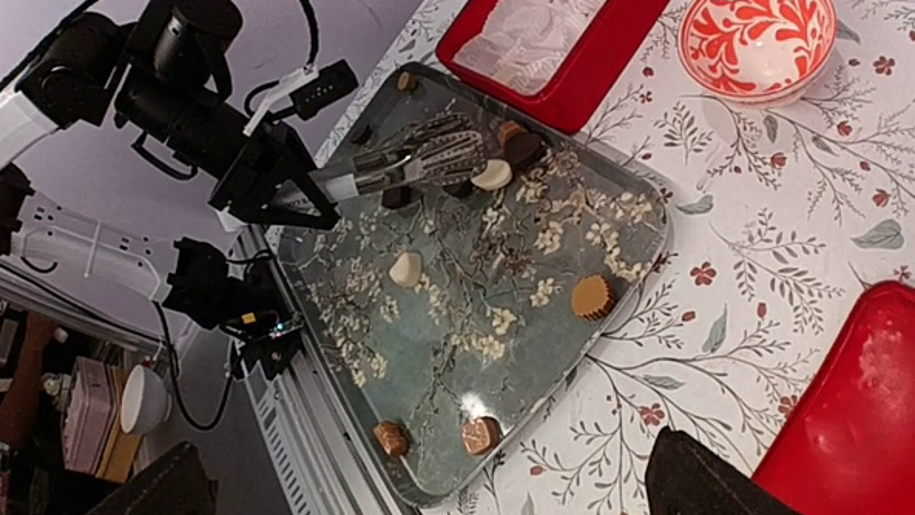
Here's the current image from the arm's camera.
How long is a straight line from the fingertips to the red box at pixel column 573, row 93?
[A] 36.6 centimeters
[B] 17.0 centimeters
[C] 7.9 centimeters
A
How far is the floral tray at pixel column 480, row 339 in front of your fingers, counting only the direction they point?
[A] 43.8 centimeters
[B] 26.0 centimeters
B
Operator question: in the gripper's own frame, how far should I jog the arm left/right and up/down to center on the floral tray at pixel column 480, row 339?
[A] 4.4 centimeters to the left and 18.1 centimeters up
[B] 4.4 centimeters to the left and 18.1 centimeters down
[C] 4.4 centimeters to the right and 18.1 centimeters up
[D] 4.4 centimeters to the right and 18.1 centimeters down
D
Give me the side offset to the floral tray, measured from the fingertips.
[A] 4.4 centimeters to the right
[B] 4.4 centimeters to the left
A
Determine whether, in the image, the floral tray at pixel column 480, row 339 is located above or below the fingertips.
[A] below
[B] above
B
